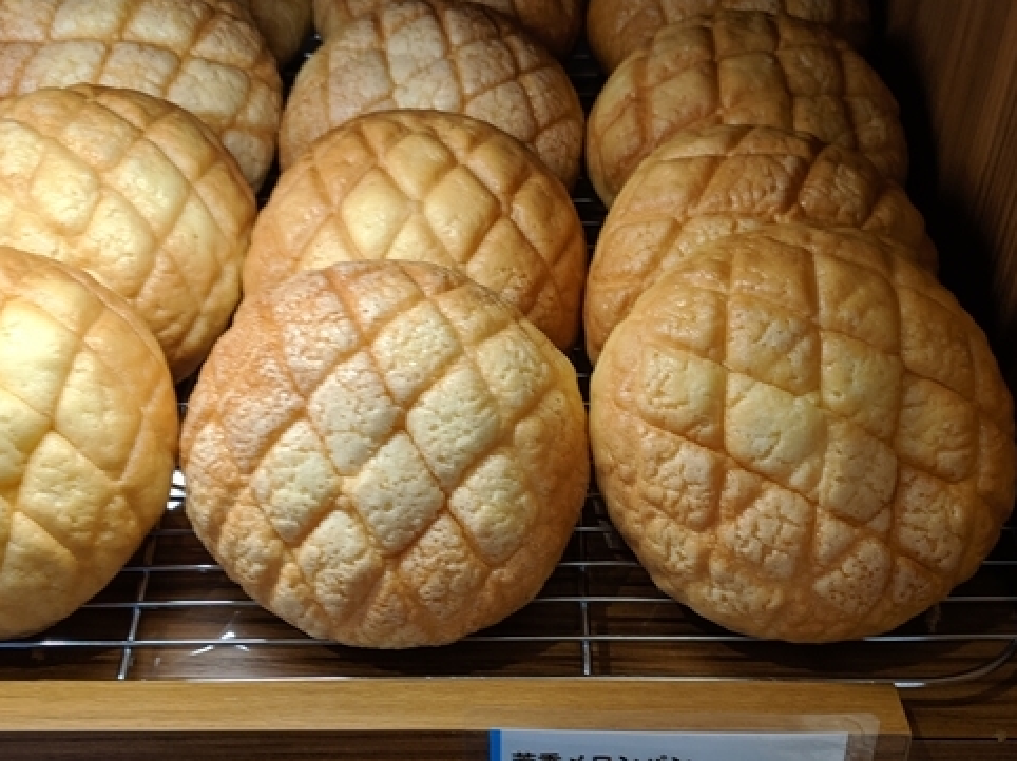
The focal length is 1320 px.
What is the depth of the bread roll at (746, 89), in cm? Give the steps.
Edges: (586, 130), (898, 107)
Physical size ≈ 10.7 cm
Size in pixels = √((898 − 586)² + (130 − 107)²) = 313 px
Depth = focal length × physical size ÷ size in pixels = 1320 × 10.7 ÷ 313 = 45.1 cm
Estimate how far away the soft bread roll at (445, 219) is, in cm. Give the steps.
Edges: (255, 221), (586, 275)
Physical size ≈ 10.4 cm
Size in pixels = √((586 − 255)² + (275 − 221)²) = 335 px
Depth = focal length × physical size ÷ size in pixels = 1320 × 10.4 ÷ 335 = 41.0 cm
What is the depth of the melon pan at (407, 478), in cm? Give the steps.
Edges: (179, 453), (587, 453)
Physical size ≈ 11.0 cm
Size in pixels = 587 − 179 = 408 px
Depth = focal length × physical size ÷ size in pixels = 1320 × 11.0 ÷ 408 = 35.6 cm
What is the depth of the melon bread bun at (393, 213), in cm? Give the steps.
Edges: (255, 221), (586, 278)
Physical size ≈ 10.4 cm
Size in pixels = √((586 − 255)² + (278 − 221)²) = 336 px
Depth = focal length × physical size ÷ size in pixels = 1320 × 10.4 ÷ 336 = 40.9 cm
